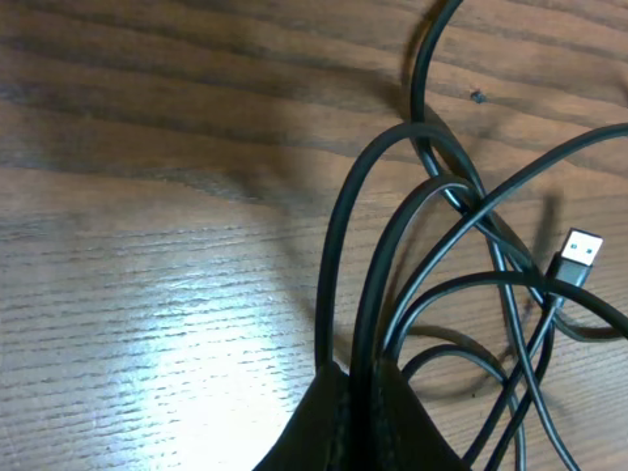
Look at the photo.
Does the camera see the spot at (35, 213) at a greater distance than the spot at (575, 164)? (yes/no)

No.

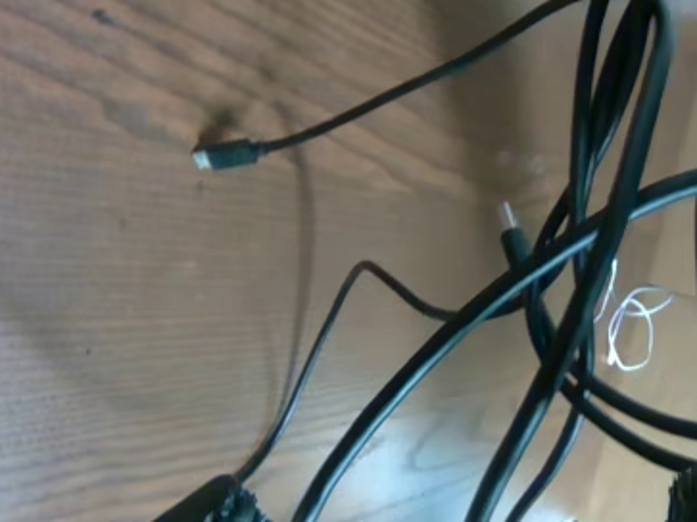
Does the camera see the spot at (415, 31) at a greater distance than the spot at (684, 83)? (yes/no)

No.

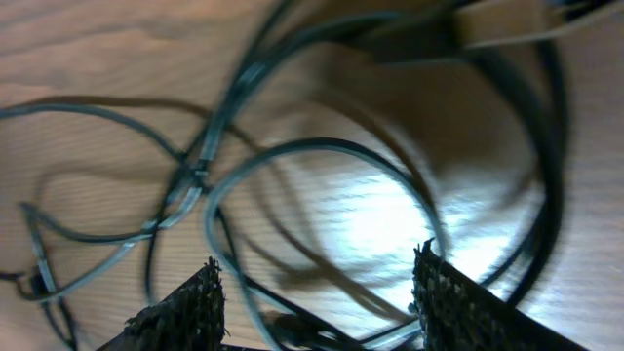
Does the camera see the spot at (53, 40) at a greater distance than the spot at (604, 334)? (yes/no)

Yes.

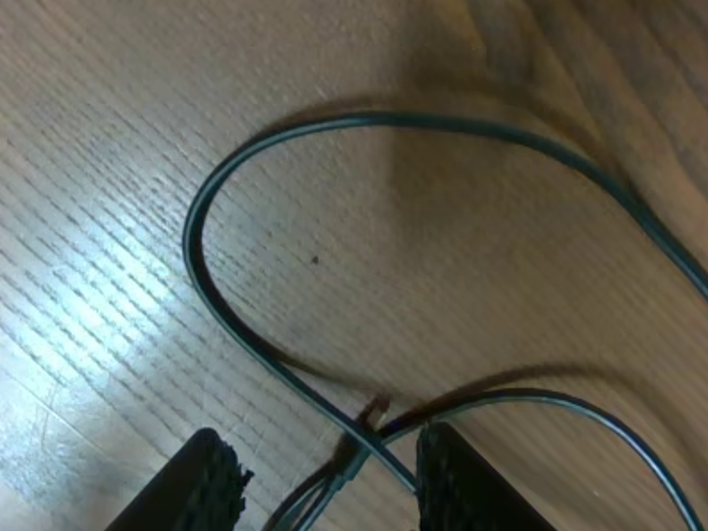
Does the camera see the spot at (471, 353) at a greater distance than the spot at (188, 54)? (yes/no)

Yes.

